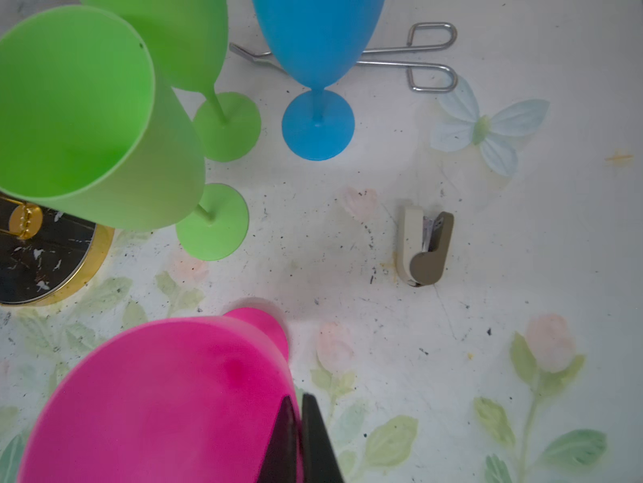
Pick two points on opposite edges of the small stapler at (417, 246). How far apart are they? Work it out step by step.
Physical span ≈ 3.9 cm
Edge pixels: (398, 242), (446, 252)
Span in pixels = sqrt((446 - 398)^2 + (252 - 242)^2) = 49 px
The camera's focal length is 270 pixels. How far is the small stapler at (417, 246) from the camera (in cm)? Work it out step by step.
Depth = focal length * physical span / span in pixels = 270 * 3.9 / 49 = 21.5 cm
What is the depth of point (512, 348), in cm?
23.4
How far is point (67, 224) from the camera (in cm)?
26.4
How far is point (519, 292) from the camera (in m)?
0.241
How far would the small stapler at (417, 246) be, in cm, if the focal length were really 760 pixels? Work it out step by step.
Depth = focal length * physical span / span in pixels = 760 * 3.9 / 49 = 60.5 cm
